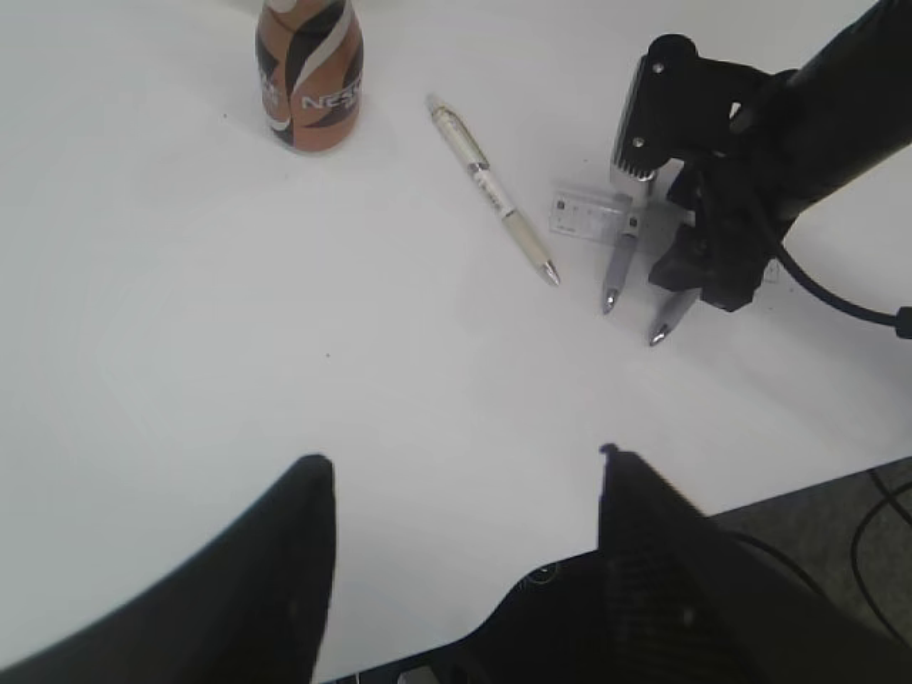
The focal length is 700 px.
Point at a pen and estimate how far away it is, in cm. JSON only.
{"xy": [451, 127], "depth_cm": 45.7}
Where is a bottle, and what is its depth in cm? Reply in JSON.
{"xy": [308, 39], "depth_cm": 34.1}
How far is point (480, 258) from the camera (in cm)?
44.6
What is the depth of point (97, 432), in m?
0.381
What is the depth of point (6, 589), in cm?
35.6
